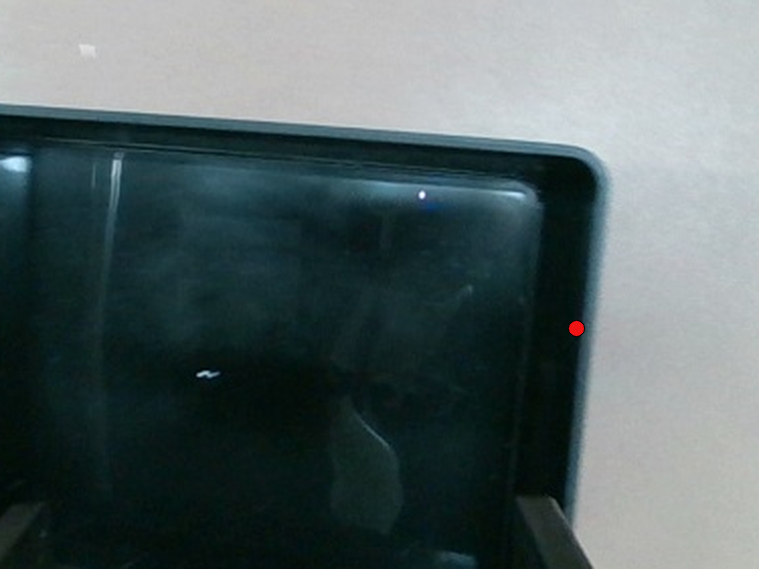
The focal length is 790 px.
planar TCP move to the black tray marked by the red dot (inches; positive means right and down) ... +4.0, -0.3
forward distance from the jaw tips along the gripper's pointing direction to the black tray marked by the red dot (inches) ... 5.0
